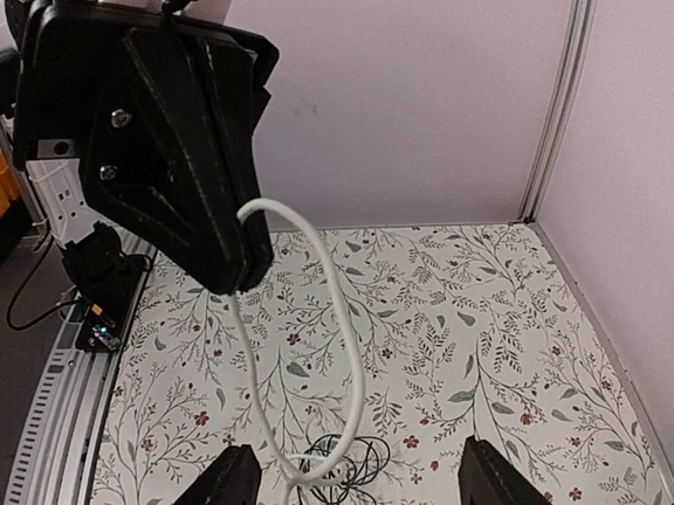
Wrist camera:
farthest of the spot at x=501, y=40 and the spot at x=178, y=108: The spot at x=501, y=40.
the spot at x=604, y=361 observed depth: 479mm.
distance camera to the spot at x=489, y=346: 512mm.
the spot at x=604, y=361 to the spot at x=178, y=108 dist: 611mm.
depth to the spot at x=545, y=205: 718mm.
the spot at x=246, y=143 ↔ the spot at x=489, y=346 distance: 494mm.
